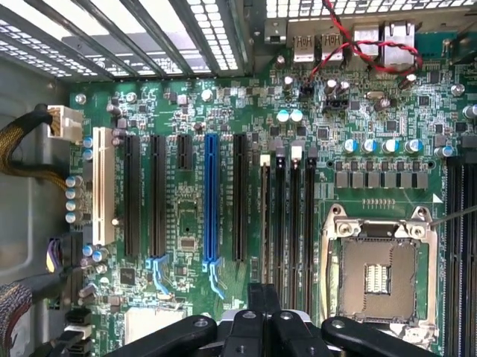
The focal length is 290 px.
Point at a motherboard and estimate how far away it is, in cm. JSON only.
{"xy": [194, 127], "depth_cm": 21.5}
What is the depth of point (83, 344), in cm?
22.3
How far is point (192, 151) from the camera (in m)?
0.218
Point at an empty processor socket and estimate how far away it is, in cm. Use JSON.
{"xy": [376, 275], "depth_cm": 20.2}
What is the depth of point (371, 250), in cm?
20.2
